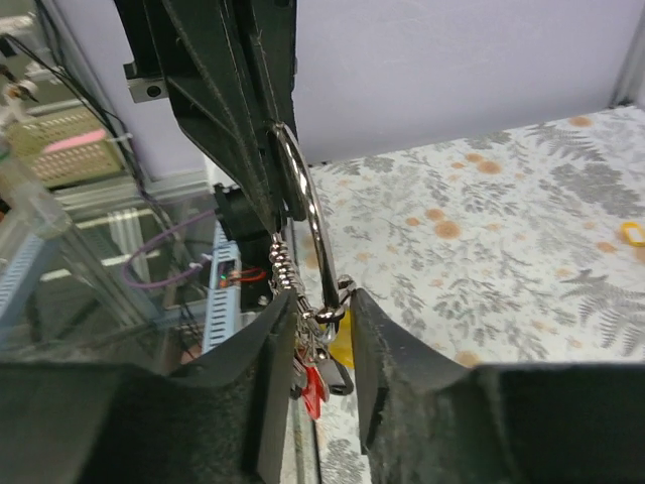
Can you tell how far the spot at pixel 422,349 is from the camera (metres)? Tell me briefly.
The spot at pixel 422,349 sits 0.089 m from the camera.
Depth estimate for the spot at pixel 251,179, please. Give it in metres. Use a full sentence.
From where the picture was taken, the spot at pixel 251,179 is about 0.151 m away.
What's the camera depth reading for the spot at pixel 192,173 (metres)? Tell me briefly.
The depth of the spot at pixel 192,173 is 0.820 m.
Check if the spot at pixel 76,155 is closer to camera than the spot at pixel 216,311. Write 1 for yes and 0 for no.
0
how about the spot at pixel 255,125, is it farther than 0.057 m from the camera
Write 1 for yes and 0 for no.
1
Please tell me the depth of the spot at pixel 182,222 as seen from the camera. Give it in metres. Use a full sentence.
Seen from the camera, the spot at pixel 182,222 lies at a depth of 0.732 m.
